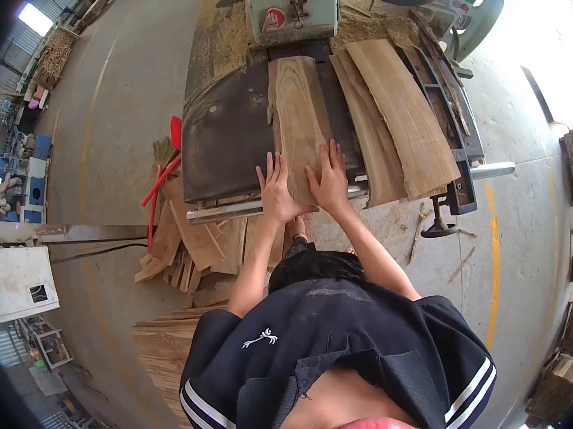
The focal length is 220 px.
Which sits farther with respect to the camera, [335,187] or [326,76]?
[326,76]

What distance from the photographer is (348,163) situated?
564 mm

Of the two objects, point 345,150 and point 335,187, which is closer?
point 335,187

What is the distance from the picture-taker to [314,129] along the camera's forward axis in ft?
1.789

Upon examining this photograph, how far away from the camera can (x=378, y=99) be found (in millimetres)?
460

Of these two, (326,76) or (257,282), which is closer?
(257,282)

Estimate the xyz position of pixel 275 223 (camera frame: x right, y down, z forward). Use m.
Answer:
(-0.024, 0.021, 0.496)

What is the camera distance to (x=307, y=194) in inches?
21.52

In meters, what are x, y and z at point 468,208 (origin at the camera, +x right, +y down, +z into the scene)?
(0.520, -0.012, 0.472)

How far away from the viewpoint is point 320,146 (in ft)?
1.774

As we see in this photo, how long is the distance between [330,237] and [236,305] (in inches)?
41.29

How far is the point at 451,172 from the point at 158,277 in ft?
6.406

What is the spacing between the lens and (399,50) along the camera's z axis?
0.524 m

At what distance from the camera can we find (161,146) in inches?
62.59

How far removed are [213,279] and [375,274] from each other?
1.257 metres

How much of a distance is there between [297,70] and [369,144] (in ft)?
1.037

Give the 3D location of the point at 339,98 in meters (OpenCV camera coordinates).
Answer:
(0.152, -0.338, 0.561)

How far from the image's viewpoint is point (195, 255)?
4.174ft

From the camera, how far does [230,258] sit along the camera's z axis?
135.9cm

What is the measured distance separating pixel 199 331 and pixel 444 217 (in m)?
1.695

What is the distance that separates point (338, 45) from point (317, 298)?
75.4 centimetres
